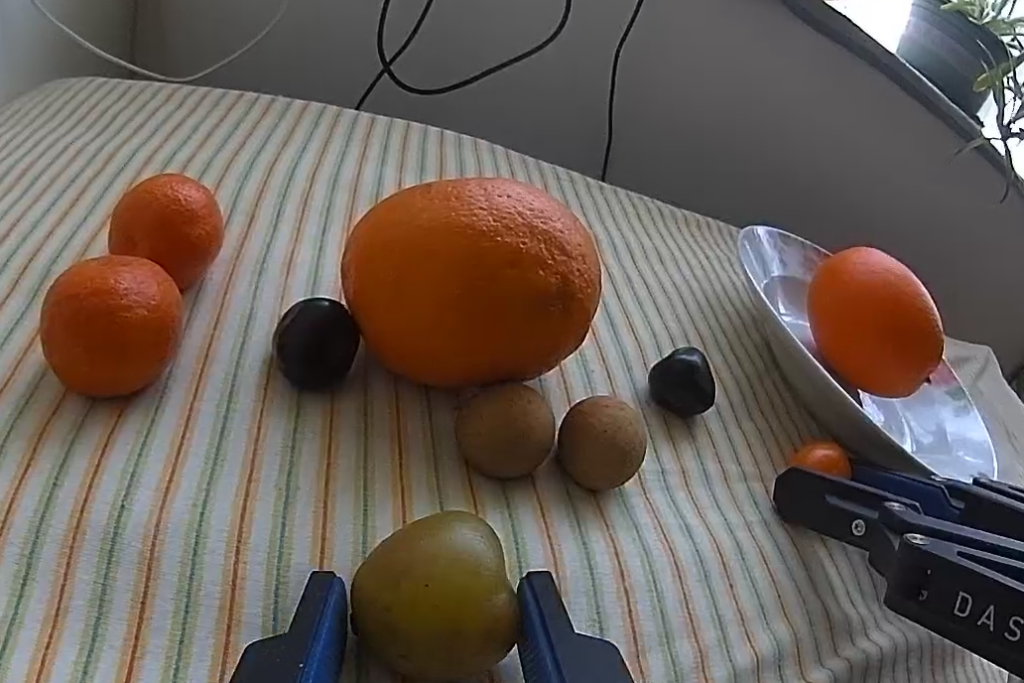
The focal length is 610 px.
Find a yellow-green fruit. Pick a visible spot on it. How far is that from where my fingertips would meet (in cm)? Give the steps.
Where the fingertips would meet: pixel (431, 590), depth ≈ 13.1 cm
Yellow-green fruit: pixel (435, 612), depth ≈ 10.5 cm
Ahead = object depth - fingertip depth = 10.5 - 13.1 = -2.6 cm
Right of the fingertips ≈ 0.1 cm
Down from the fingertips ≈ -0.3 cm
Distance = √(ahead² + right² + down²) = √((-2.6)² + 0.1² + (-0.3)²) = 2.6 cm
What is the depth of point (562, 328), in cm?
15.2
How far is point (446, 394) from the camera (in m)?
0.179
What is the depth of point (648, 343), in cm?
22.7
